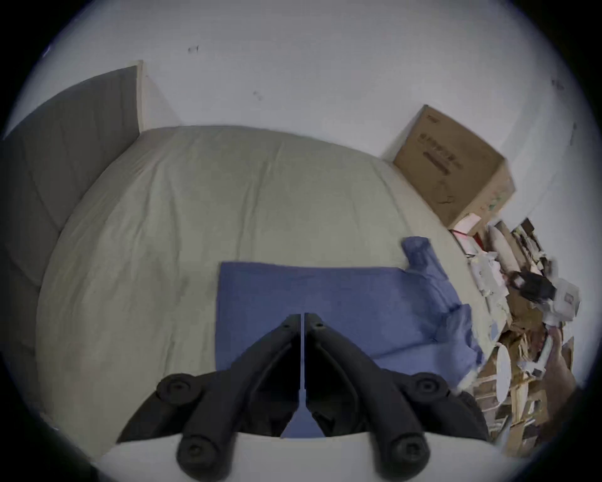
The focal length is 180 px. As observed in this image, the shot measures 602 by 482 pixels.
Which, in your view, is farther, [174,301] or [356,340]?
[356,340]

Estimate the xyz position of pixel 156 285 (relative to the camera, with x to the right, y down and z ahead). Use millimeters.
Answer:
(-235, 70, 221)

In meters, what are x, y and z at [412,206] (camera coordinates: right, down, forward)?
(0.490, -0.154, 0.680)

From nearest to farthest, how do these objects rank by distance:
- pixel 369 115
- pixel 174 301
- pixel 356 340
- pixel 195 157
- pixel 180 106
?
pixel 174 301 < pixel 356 340 < pixel 195 157 < pixel 180 106 < pixel 369 115

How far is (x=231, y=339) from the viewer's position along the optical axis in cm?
21.6

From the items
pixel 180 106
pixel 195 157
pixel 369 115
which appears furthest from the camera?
pixel 369 115

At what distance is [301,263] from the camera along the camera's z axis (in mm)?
331

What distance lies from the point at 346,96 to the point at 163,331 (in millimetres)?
1072

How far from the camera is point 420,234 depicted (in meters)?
0.55

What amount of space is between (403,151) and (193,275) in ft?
4.20

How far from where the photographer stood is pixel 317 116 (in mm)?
754

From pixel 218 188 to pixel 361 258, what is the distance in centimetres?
37.9

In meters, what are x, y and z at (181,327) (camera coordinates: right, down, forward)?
(-0.173, 0.123, 0.201)

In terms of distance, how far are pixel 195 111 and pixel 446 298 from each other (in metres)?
1.21

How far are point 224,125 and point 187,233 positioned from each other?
671mm

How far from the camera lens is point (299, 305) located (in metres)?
0.28

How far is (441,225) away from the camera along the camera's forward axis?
69.7cm

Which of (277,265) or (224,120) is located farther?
(224,120)

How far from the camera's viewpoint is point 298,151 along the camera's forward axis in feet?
2.17

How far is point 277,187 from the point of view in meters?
0.46

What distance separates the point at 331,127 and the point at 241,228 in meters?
0.80

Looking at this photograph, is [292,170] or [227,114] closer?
[292,170]

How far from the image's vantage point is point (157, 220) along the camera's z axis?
29.1 cm
